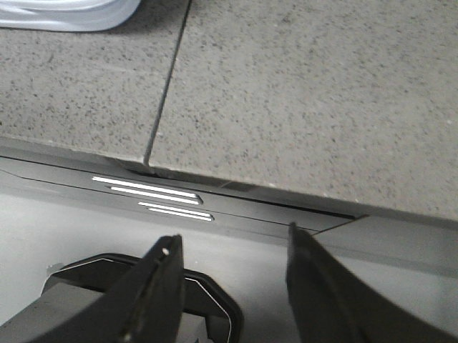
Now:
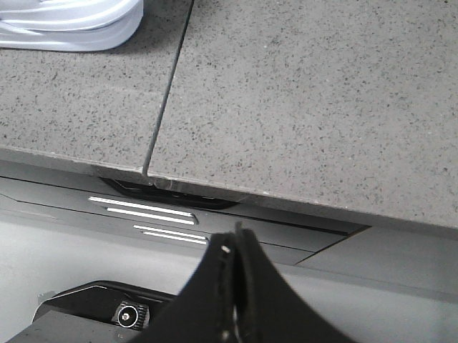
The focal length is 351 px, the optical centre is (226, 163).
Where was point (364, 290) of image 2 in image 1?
[367, 265]
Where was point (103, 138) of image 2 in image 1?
[102, 126]
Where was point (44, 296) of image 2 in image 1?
[53, 268]
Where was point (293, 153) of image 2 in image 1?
[302, 143]
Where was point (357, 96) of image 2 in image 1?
[373, 81]
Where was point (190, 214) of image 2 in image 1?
[195, 195]
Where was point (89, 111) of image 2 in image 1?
[87, 97]
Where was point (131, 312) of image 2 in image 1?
hidden
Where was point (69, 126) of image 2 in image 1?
[66, 113]
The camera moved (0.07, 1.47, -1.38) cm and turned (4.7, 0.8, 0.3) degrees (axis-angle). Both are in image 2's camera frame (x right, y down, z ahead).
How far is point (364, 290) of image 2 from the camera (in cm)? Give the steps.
Same point in image 1: (367, 265)
Lens distortion: small
With the camera's turn undone = (367, 265) rotated by (-4.7, -0.8, -0.3) degrees = (366, 296)
Parallax in y = 296 - 290 = 6 px, too small to triangulate
Depth ≈ 117.9 cm
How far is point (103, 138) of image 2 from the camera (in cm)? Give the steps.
Same point in image 1: (102, 126)
Lens distortion: small
With the camera's turn undone = (102, 126) rotated by (-4.7, -0.8, -0.3) degrees = (97, 155)
Parallax in y = 155 - 138 = 17 px
Pixels from centre = 155 - 163 = -8 px
Depth = (focal length · move down - pixels from centre · move ahead) / parallax = (351 · 1.47 - (-8) · (-1.38)) / 17 = (515.97 - 11.04) / 17 = 504.93 / 17 = 29.7 cm
